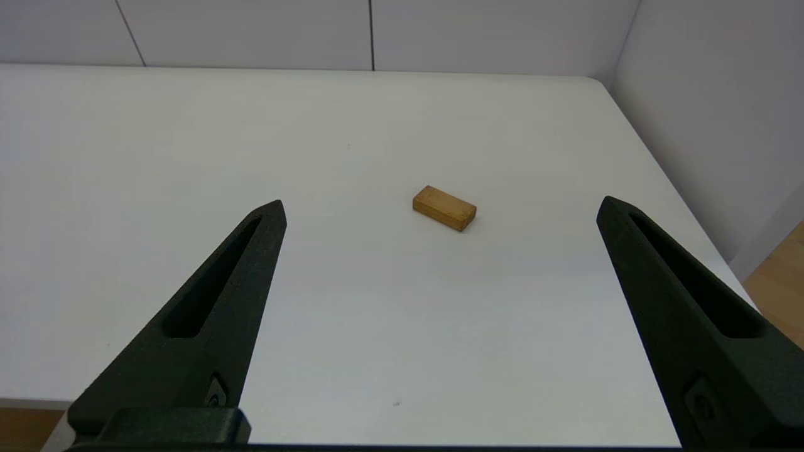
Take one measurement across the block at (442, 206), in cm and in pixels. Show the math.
Actual size: about 6.2 cm
Edge pixels: (416, 195), (471, 220)
Apparent size = sqrt((471 - 416)^2 + (220 - 195)^2) = 60 px
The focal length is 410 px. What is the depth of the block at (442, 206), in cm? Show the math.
Distance = focal length * actual size / apparent size = 410 * 6.2 / 60 = 42.4 cm
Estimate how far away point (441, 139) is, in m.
0.522
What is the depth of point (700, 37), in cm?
45.9
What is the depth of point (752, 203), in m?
0.379
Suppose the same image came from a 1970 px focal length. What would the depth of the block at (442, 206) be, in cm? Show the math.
Distance = focal length * actual size / apparent size = 1970 * 6.2 / 60 = 203.6 cm
